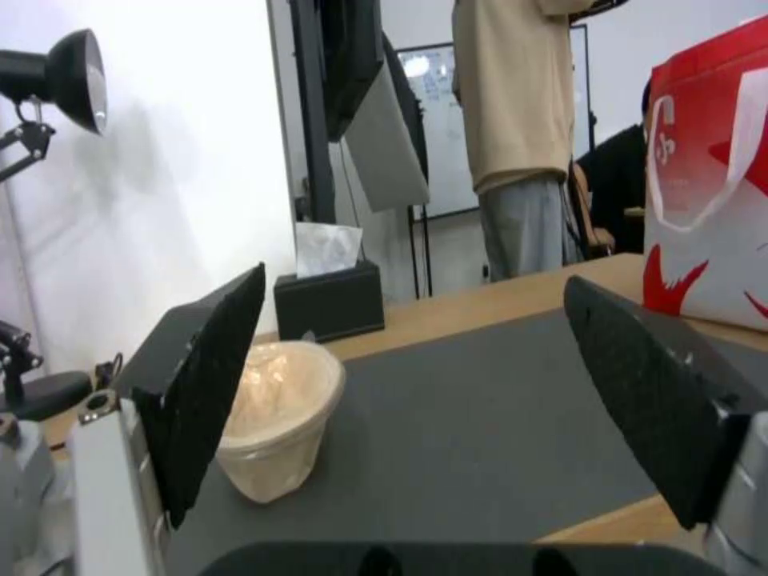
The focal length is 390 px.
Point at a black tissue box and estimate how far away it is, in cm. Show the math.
Position in the image: (337, 305)
Edge pixels: (277, 314), (382, 293)
Size in the image = √((382 − 277)² + (314 − 293)²) = 107 px
Physical size ≈ 19.6 cm
Depth = focal length × physical size / size in the image = 390 × 19.6 / 107 = 71.4 cm
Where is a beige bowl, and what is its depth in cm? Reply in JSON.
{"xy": [292, 382], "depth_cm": 45.5}
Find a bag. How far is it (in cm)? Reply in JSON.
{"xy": [708, 138], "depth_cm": 45.7}
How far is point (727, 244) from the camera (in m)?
0.471
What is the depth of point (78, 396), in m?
0.647
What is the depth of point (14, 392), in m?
0.626
